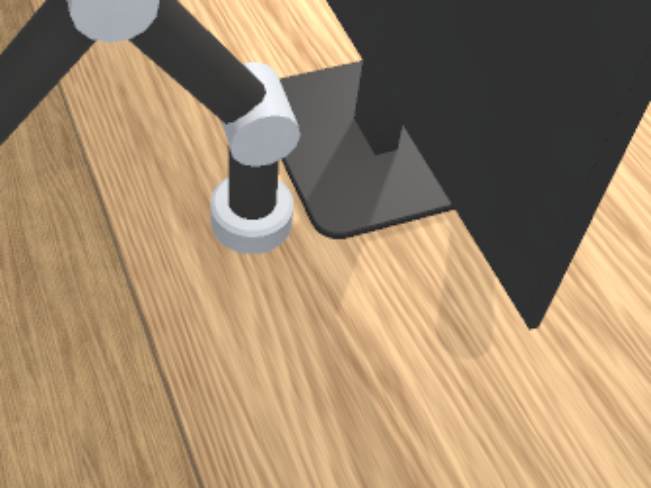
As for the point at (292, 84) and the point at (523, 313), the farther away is the point at (292, 84).
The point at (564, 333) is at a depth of 32.8 inches.
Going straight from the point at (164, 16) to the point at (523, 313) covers 13.5 inches.
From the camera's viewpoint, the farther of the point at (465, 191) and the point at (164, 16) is the point at (465, 191).
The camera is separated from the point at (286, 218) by 33.1 inches.
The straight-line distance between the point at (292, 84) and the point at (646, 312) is 16.3 inches.
